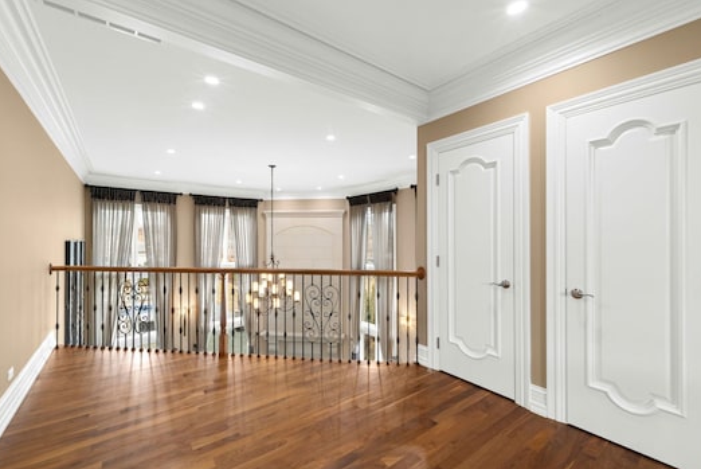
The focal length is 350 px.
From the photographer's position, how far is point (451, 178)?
3.12 metres

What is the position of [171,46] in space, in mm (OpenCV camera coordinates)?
(-1276, -1336, 2524)

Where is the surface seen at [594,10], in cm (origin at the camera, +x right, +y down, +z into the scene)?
(150, -138, 217)

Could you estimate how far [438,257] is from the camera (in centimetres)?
324

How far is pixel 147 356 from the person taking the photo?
3663mm

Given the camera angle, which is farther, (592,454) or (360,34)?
(360,34)

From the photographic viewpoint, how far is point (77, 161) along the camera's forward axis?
213 inches

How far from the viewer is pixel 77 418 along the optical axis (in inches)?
93.5

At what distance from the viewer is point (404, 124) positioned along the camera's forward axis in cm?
413

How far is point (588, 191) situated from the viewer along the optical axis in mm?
2215

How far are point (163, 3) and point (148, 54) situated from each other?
838 mm

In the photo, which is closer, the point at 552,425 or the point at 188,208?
the point at 552,425

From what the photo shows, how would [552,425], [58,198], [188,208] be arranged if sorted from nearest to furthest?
[552,425], [58,198], [188,208]

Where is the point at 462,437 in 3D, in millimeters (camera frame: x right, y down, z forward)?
(706, 1278, 2153)

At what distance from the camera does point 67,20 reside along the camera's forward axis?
7.39 ft

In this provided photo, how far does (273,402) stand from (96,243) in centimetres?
587

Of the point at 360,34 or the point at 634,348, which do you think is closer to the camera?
the point at 634,348

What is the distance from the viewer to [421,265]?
344cm

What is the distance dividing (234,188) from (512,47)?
665cm

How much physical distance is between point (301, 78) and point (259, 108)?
4.14 feet

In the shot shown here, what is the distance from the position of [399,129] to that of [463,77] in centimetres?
137

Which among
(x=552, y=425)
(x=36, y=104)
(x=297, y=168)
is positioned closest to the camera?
(x=552, y=425)

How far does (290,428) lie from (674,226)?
254 centimetres
